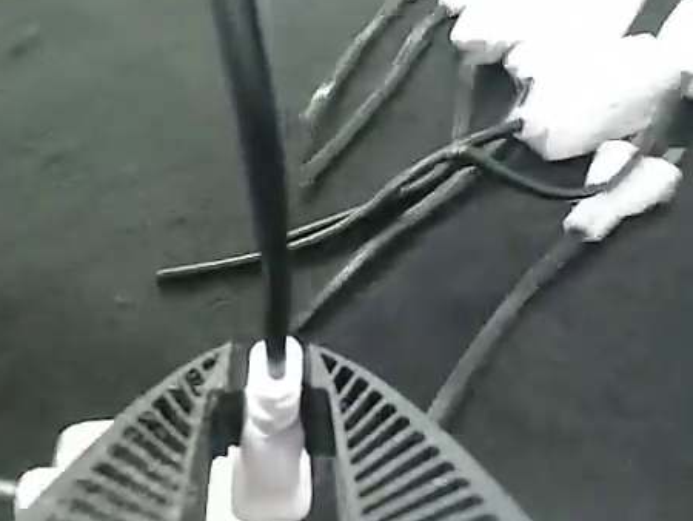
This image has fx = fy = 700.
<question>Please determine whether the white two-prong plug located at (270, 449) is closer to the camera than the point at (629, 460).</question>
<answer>Yes</answer>
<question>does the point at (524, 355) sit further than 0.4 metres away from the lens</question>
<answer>No</answer>
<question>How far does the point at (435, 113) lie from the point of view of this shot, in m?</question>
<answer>About 0.258 metres from the camera.</answer>
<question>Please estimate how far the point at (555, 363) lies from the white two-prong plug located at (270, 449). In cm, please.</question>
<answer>They're about 10.1 centimetres apart.</answer>
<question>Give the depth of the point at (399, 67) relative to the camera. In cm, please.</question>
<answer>It's about 27.1 centimetres away.</answer>
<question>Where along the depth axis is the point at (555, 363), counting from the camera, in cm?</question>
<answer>Estimated at 19.3 centimetres.</answer>
